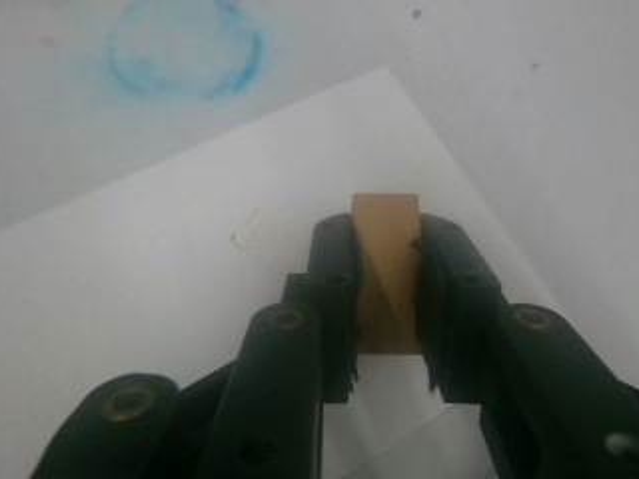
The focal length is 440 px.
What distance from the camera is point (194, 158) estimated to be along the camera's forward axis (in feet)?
0.430

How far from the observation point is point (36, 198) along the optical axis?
126mm

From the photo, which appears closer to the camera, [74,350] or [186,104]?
[74,350]

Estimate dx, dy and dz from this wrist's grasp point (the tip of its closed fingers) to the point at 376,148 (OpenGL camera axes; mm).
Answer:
(1, 35, -23)

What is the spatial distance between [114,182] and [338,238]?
74 millimetres

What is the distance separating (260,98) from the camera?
138 millimetres

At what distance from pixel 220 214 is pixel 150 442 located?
0.078 meters

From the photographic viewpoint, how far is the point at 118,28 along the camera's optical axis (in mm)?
145

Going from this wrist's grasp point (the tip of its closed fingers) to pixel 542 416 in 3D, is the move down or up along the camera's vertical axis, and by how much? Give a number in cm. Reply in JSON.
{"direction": "down", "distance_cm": 1.6}

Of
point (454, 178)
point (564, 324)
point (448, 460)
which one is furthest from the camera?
point (454, 178)

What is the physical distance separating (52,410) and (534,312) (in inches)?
4.36

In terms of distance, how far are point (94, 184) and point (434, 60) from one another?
114 mm

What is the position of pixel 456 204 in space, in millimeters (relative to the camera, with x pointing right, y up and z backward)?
(42, 11, -129)

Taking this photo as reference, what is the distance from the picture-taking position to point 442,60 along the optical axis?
145 millimetres

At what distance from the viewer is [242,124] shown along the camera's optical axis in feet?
0.444

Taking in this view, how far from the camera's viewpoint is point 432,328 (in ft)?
0.268

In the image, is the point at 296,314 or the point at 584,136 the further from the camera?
the point at 584,136

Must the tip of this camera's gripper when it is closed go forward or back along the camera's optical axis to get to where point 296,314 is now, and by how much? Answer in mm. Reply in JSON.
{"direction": "back", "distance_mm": 37}

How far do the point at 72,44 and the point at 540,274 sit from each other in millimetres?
161

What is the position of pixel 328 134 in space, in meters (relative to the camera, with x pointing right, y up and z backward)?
(0.003, 0.033, -0.135)

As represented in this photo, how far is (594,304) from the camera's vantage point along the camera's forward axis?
121 mm

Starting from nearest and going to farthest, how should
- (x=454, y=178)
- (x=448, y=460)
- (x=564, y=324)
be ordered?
(x=564, y=324)
(x=448, y=460)
(x=454, y=178)

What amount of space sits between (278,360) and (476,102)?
115 millimetres

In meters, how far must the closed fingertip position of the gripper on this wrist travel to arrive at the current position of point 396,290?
0.019

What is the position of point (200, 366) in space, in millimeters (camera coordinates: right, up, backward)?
(-30, -32, -112)

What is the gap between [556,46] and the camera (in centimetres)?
14.9

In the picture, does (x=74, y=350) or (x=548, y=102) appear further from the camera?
(x=548, y=102)
